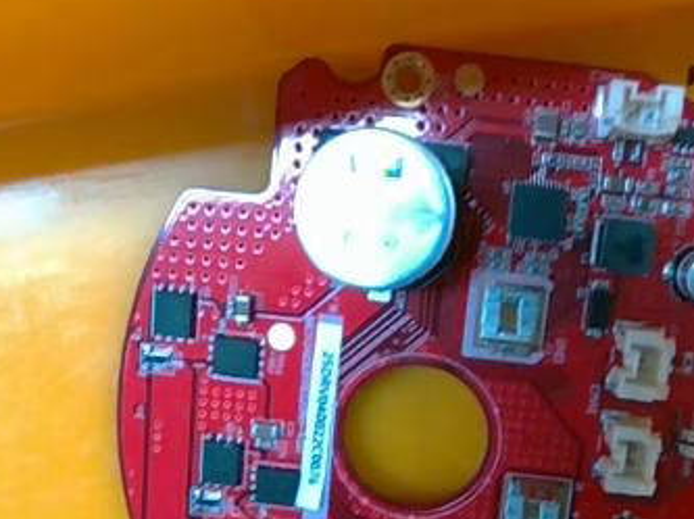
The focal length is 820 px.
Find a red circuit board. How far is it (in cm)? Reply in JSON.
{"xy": [488, 405], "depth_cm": 10.1}
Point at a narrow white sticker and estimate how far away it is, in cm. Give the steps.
Position in the image: (324, 407)
Endpoints: (310, 511), (330, 318)
Size in the image = √((330 - 310)² + (511 - 318)²) = 194 px
Real size ≈ 2.4 cm
Distance from the camera = focal length × real size / size in the image = 820 × 2.4 / 194 = 10.1 cm
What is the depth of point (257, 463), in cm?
10.2
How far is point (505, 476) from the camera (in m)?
0.101
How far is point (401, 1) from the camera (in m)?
0.088
